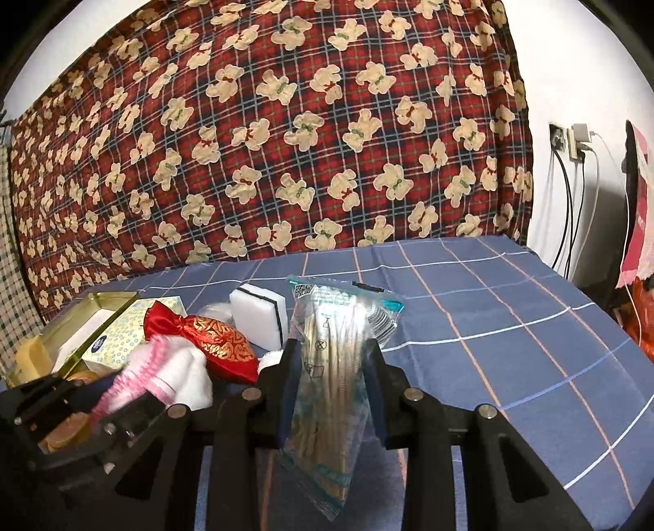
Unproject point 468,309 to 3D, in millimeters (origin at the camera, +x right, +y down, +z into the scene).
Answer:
(165, 34, 266)

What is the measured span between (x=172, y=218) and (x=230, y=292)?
0.760 feet

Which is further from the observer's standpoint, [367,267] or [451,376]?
[367,267]

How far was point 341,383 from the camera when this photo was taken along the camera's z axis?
0.101 metres

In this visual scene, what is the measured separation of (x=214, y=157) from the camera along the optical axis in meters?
0.388

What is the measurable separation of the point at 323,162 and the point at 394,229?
0.190 metres

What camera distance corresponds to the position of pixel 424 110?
36.1 cm

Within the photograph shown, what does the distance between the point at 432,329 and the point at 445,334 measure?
0.63 inches

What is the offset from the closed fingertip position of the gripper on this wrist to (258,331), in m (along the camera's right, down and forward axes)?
(-0.072, 0.013, 0.109)

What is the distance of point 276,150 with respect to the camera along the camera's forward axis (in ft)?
1.303

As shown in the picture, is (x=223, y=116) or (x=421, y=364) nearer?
(x=421, y=364)

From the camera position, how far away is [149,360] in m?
0.117

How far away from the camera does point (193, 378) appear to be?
0.414 feet

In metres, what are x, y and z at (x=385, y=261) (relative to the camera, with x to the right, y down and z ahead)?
(0.093, -0.034, 0.416)

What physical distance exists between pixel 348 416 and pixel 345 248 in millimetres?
408

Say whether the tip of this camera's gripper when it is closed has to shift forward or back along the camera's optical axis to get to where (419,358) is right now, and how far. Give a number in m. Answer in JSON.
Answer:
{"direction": "forward", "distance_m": 0.085}

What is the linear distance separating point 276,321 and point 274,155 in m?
0.317

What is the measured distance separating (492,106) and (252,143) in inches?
19.55

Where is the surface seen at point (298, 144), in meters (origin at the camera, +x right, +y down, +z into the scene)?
(-0.057, -0.243, 0.398)

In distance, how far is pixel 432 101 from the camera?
0.347 metres

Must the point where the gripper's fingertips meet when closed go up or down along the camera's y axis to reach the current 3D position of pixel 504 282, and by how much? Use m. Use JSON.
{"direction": "up", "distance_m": 0.035}

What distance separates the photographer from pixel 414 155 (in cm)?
40.7

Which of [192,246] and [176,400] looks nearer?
[176,400]

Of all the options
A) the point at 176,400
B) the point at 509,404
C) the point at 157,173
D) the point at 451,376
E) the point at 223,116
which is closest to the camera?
the point at 176,400

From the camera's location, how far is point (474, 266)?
362 mm

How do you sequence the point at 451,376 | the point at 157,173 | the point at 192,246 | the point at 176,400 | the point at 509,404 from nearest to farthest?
1. the point at 176,400
2. the point at 509,404
3. the point at 451,376
4. the point at 157,173
5. the point at 192,246

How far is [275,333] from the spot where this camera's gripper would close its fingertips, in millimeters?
118
